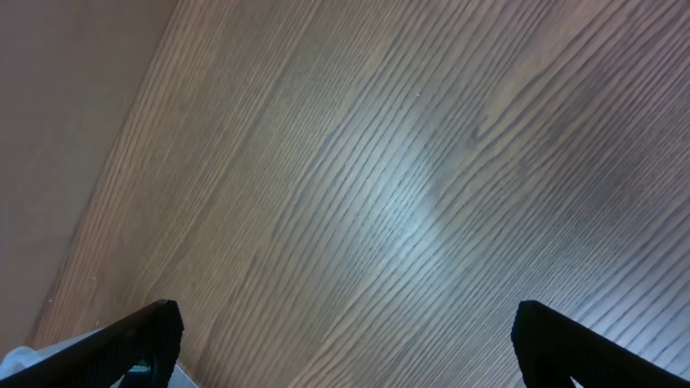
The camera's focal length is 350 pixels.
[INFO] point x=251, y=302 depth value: 0.415m
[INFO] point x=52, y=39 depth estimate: 0.337m
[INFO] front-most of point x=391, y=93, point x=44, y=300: point x=391, y=93
